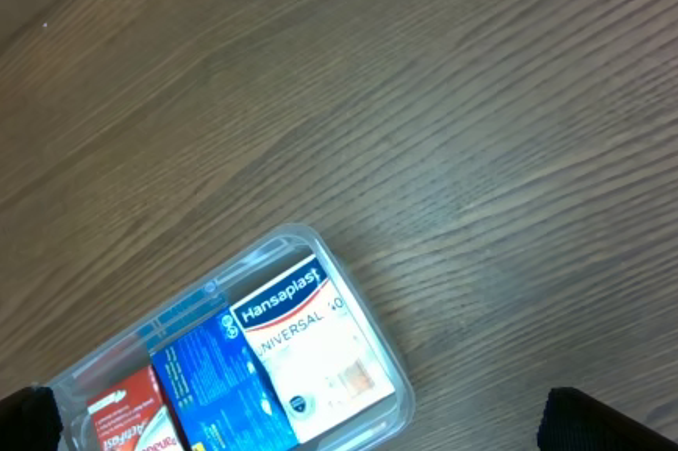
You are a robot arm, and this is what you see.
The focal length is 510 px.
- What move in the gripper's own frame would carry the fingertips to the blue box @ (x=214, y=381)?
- left by 2.3 inches, then down by 7.3 inches, then forward by 8.7 inches
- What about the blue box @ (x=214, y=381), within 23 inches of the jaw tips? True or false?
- true
